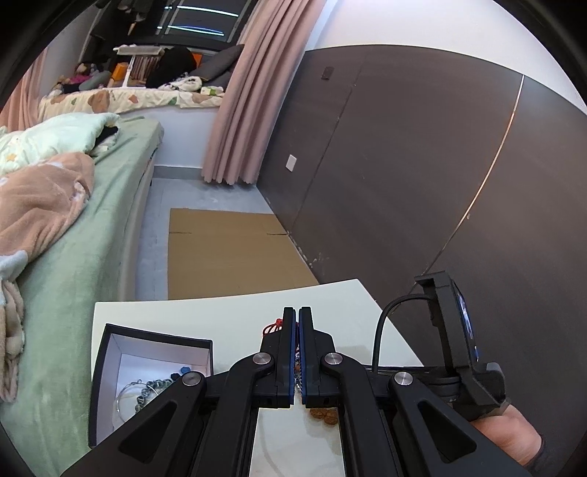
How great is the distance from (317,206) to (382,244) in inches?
16.73

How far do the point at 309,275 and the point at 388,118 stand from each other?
31.35 inches

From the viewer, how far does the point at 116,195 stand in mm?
382

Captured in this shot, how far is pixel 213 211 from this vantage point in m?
1.247

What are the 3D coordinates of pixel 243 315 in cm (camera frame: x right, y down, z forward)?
(-6.7, 7.7, 28.1)

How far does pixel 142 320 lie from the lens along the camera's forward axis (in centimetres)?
21.2

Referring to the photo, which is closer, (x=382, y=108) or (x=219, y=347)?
(x=219, y=347)

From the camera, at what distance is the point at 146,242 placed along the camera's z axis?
0.878m

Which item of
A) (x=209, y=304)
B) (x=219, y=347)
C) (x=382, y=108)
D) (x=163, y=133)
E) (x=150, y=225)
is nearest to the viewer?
(x=219, y=347)

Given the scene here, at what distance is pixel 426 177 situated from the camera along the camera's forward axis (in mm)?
606

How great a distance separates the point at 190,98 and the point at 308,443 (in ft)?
5.499

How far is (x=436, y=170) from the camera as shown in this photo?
57.2cm

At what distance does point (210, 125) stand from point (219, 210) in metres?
0.640

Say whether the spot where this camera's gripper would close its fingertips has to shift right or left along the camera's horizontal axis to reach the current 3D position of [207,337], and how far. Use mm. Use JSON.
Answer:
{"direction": "left", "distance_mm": 101}

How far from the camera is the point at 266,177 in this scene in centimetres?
157.0

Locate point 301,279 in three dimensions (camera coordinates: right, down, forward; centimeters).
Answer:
(2.6, 11.2, 105.4)

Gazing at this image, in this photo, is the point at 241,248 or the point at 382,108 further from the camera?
the point at 241,248

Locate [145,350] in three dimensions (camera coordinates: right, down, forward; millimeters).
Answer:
(-143, 90, 167)

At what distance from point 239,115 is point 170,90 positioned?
0.546m

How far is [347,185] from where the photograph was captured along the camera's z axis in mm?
914

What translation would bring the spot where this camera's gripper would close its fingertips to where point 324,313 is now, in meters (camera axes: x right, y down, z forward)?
(0.044, 0.053, 0.200)

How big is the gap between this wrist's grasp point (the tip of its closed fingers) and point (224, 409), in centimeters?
8.2

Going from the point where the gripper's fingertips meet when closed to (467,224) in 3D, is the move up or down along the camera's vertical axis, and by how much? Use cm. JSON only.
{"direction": "up", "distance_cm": 12.4}

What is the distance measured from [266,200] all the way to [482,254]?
136.8cm

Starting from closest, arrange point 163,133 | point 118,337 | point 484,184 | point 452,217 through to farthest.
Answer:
point 118,337 < point 484,184 < point 452,217 < point 163,133

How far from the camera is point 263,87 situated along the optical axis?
1132 mm

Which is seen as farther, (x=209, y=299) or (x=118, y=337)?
(x=209, y=299)
